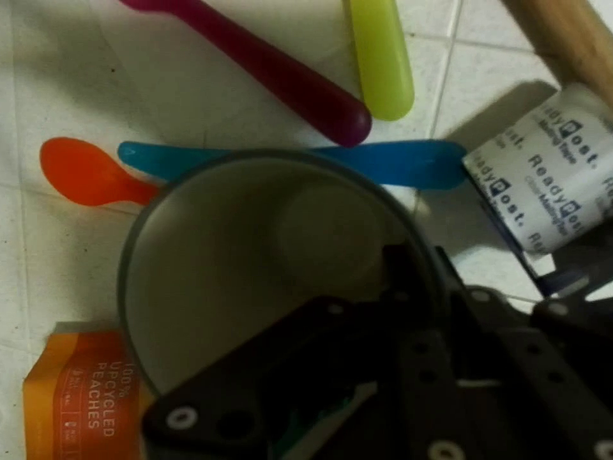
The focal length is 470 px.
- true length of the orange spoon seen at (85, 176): 5.3 cm
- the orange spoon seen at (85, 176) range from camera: 25.1 cm
